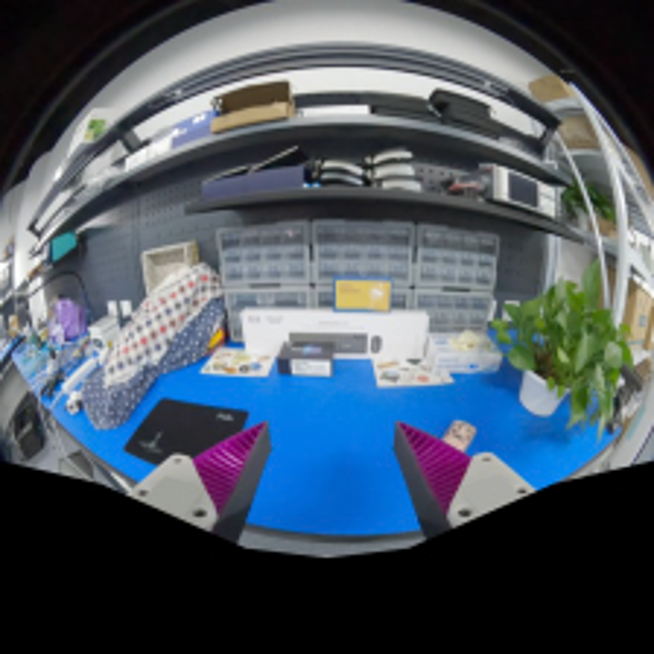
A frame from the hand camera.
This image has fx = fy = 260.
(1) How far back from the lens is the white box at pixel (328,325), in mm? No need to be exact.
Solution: 708 mm
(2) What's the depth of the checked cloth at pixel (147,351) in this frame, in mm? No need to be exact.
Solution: 601 mm
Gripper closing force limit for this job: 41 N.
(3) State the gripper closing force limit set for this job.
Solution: 41 N
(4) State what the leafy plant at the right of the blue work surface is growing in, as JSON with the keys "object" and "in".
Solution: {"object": "leafy plant", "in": "white pot"}
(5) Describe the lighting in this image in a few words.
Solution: Bright and fairly even
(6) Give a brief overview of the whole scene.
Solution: A fisheye view shows a blue work surface with a black mat, patterned cloth, boxes and a potted plant on it. Behind it are clear drawer units and dark shelves holding boxes and equipment. Two gripper fingers with magenta ribbed inner faces reach in from the bottom.
